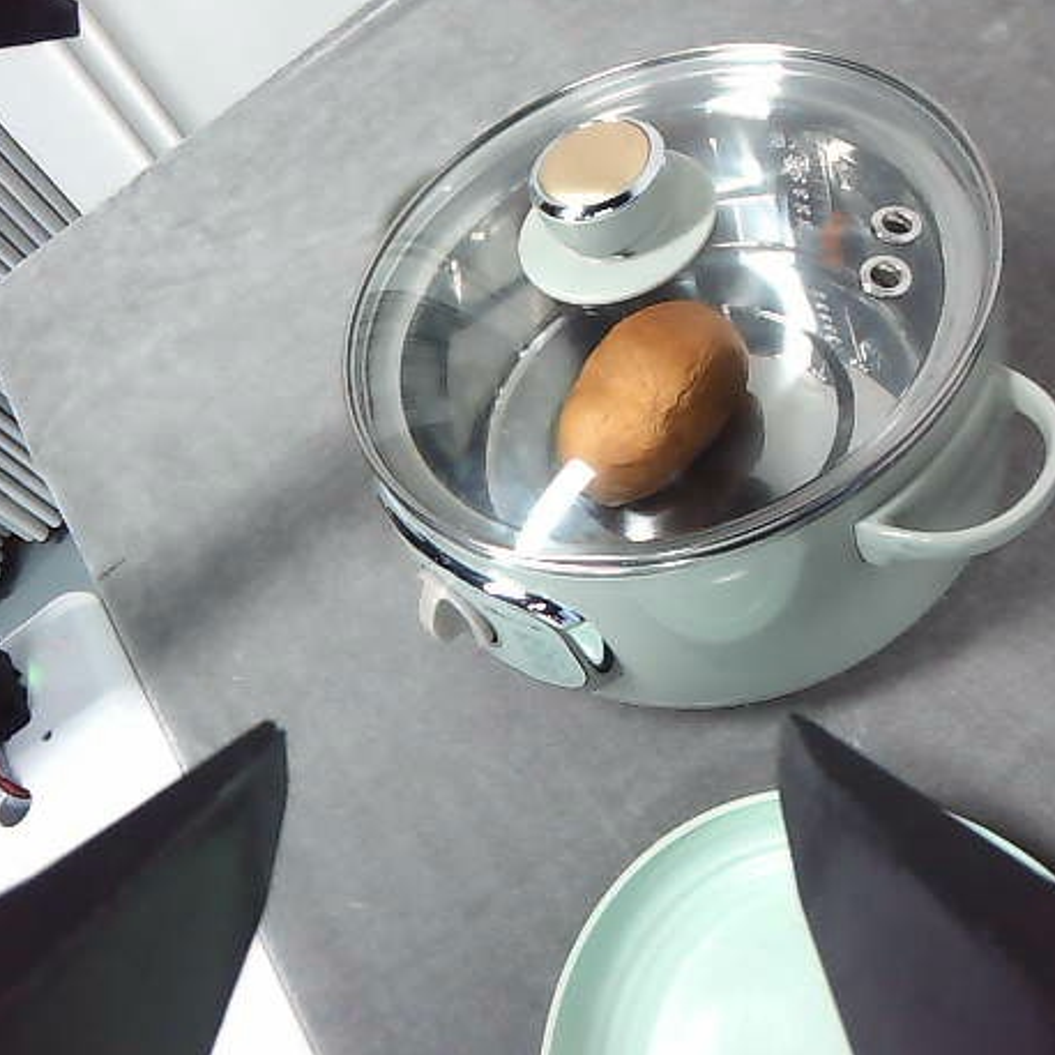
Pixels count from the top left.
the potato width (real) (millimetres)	81
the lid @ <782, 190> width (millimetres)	239
